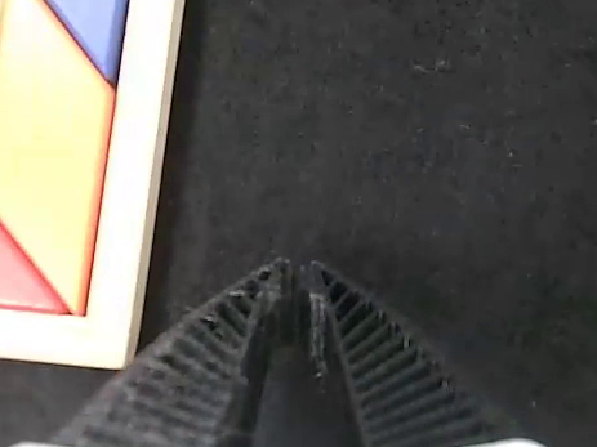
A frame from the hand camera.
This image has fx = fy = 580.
### Give me the range from the camera to pixel (192, 5). Measure in millimeters. Answer in a sentence.
Measured from the camera, pixel (192, 5) is 148mm away.

### Give the depth of pixel (164, 25) relative to the camera. Measure in millimeters. Answer in a sentence.
Pixel (164, 25) appears at a camera distance of 144mm.

### Where along the depth axis is pixel (317, 191), counting from the camera? Measure in millimeters. Answer in a sentence.
Pixel (317, 191) appears at a camera distance of 147mm.

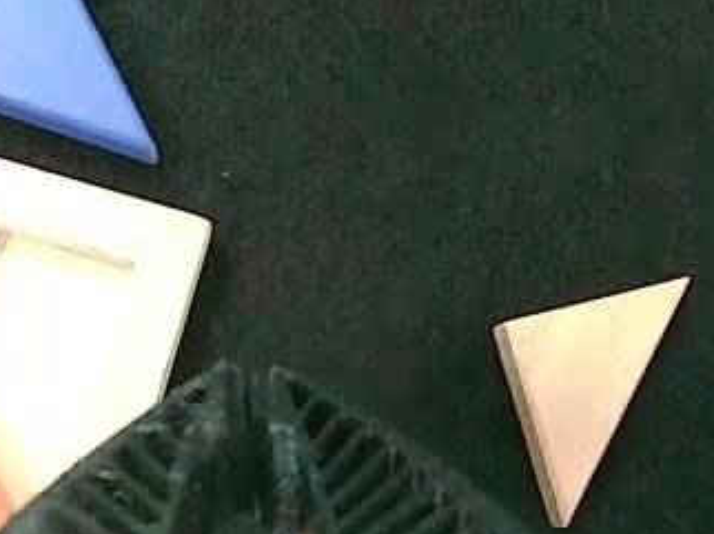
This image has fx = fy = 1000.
### Give me the range from the camera to pixel (211, 54). Measure in millimeters. Answer in a sentence.
Measured from the camera, pixel (211, 54) is 178mm away.

### Give the depth of pixel (236, 45) relative to the camera. Measure in millimeters. Answer in a sentence.
Pixel (236, 45) appears at a camera distance of 179mm.

### Where along the depth axis is pixel (590, 532), counting from the camera? Measure in millimeters. Answer in a sentence.
Pixel (590, 532) appears at a camera distance of 169mm.

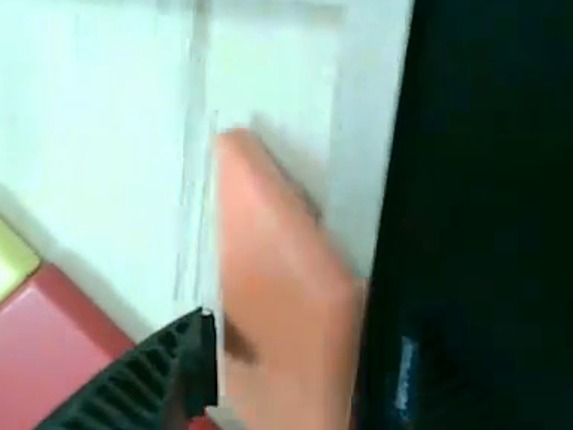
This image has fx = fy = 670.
### Give me the range from the camera to pixel (456, 171). Measure in millimeters. Answer in a sentence.
Measured from the camera, pixel (456, 171) is 119mm away.

### Give the depth of pixel (140, 372) relative to the camera. Measure in millimeters. Answer in a sentence.
Pixel (140, 372) appears at a camera distance of 108mm.

### Where along the depth axis is pixel (389, 380), counting from the camera? Measure in millimeters. Answer in a sentence.
Pixel (389, 380) appears at a camera distance of 131mm.

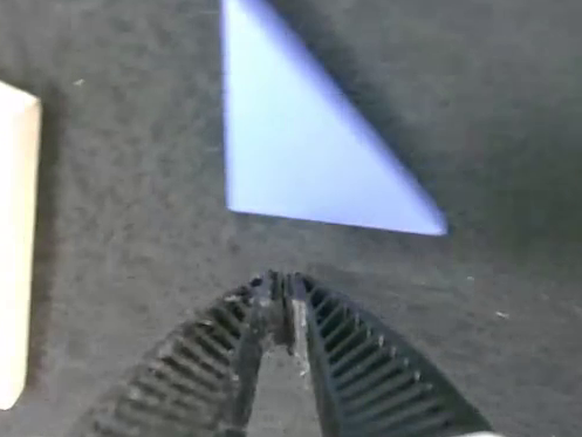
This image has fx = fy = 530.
### Give me the range from the camera to pixel (176, 284). Measure in millimeters. Answer in a sentence.
Measured from the camera, pixel (176, 284) is 148mm away.

### Give the depth of pixel (536, 127) relative to the camera. Measure in millimeters. Answer in a sentence.
Pixel (536, 127) appears at a camera distance of 108mm.

### Where along the depth axis is pixel (360, 298), counting from the camera? Measure in millimeters. Answer in a sentence.
Pixel (360, 298) appears at a camera distance of 141mm.

